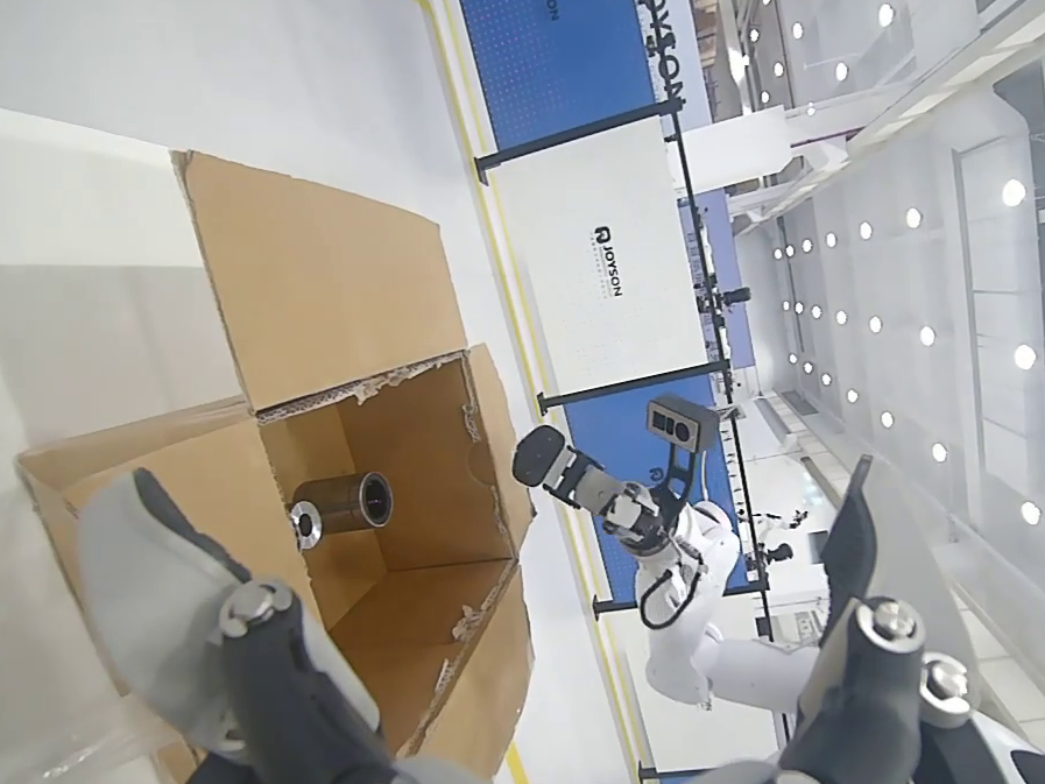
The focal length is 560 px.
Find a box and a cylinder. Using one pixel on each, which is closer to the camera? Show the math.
Box: at (355, 361), depth ≈ 34.5 cm
Cylinder: at (350, 502), depth ≈ 49.4 cm
Compare the depths: 34.5 < 49.4
Closer to the camera: box
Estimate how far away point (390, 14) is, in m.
2.331
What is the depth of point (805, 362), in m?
7.711
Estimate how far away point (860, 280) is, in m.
7.056
